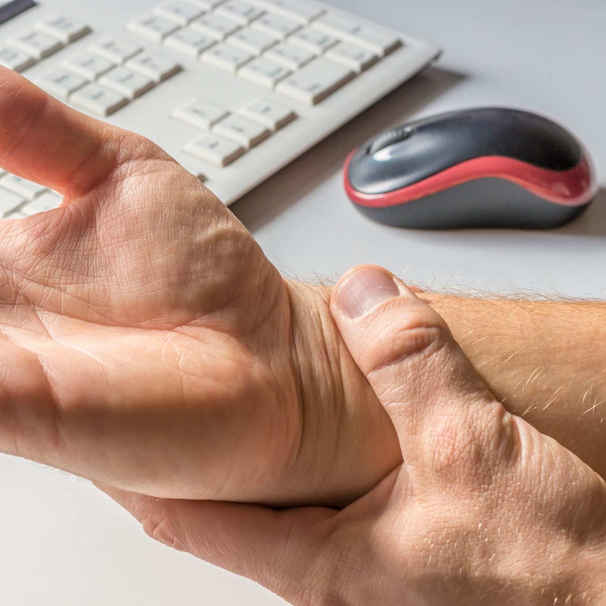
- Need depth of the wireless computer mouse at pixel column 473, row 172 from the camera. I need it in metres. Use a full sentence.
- The camera sees the wireless computer mouse at pixel column 473, row 172 at a depth of 0.475 m.
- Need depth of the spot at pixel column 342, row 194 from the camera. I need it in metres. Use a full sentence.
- The camera sees the spot at pixel column 342, row 194 at a depth of 0.512 m.
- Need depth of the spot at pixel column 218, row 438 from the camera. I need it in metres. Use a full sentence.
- The camera sees the spot at pixel column 218, row 438 at a depth of 0.354 m.
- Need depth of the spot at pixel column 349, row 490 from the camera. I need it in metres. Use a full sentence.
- The camera sees the spot at pixel column 349, row 490 at a depth of 0.402 m.
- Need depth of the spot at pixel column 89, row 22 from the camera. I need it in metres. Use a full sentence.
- The camera sees the spot at pixel column 89, row 22 at a depth of 0.562 m.
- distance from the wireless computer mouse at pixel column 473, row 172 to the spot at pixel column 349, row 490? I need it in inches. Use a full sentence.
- distance from the wireless computer mouse at pixel column 473, row 172 to the spot at pixel column 349, row 490 is roughly 5.3 in
